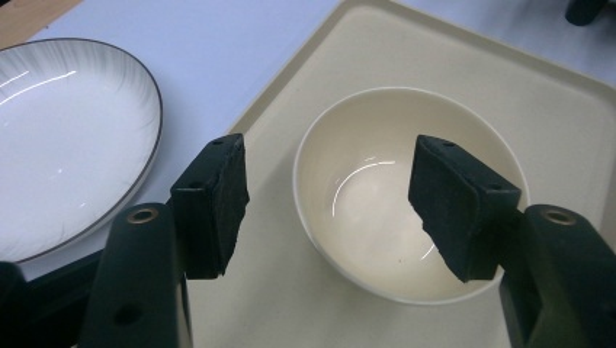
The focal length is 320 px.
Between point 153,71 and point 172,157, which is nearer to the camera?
point 172,157

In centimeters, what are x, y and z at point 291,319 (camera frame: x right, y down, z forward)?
(-1.0, 9.0, 19.5)

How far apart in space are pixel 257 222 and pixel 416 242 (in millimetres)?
110

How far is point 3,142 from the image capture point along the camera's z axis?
0.238m

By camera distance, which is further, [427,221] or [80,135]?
[80,135]

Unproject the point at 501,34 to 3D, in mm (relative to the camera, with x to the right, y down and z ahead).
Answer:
(186, -135, 300)

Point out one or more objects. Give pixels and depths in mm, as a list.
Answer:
- bowl (378, 196): 229 mm
- plate (66, 137): 242 mm

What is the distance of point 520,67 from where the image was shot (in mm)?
277

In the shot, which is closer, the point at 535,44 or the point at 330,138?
the point at 330,138

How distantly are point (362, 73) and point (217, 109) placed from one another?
129mm

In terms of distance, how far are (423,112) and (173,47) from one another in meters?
0.231

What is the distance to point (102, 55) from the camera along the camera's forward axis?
251mm

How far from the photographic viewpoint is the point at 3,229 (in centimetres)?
20.9

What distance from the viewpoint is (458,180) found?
0.266 ft

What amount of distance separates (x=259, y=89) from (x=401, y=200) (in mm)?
150

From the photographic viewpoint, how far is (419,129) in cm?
20.9

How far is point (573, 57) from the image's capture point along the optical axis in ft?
0.943

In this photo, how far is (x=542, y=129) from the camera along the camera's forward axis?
252mm
